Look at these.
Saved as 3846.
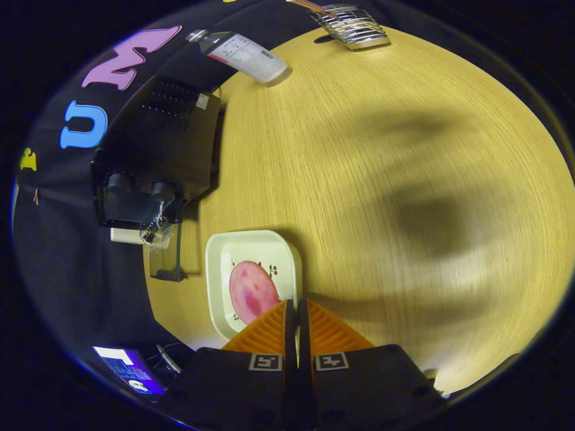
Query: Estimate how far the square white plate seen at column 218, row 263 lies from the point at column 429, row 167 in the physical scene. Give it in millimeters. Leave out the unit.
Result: 245
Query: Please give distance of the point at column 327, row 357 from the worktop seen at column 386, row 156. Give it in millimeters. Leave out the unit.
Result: 158
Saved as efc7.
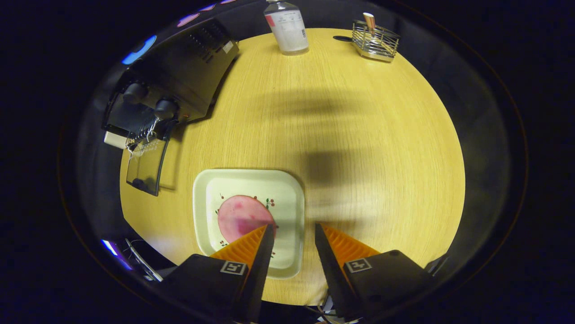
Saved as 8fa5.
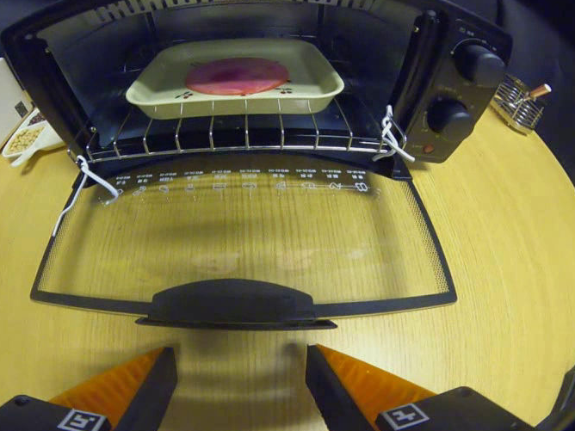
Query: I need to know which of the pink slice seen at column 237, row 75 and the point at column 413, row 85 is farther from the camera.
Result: pink slice seen at column 237, row 75
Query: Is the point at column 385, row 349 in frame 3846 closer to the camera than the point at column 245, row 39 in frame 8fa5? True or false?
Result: True.
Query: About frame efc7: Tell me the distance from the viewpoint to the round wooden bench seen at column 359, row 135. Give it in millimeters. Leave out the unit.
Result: 155
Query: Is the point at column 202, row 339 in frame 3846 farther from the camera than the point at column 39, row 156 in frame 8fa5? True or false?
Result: True.
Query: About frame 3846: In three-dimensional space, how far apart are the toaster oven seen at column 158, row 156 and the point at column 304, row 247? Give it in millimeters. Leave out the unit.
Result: 221
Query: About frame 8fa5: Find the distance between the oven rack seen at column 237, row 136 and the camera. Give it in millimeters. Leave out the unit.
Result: 198
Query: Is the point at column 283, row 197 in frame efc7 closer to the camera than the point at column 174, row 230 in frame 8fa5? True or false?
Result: True.
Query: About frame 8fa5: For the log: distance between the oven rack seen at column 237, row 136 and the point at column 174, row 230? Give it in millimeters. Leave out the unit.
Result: 94
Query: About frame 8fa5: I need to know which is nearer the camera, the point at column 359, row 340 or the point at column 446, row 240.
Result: point at column 359, row 340
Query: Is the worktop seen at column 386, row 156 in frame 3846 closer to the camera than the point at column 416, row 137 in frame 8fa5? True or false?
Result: True.
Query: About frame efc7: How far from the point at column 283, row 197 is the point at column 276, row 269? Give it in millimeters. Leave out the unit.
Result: 117
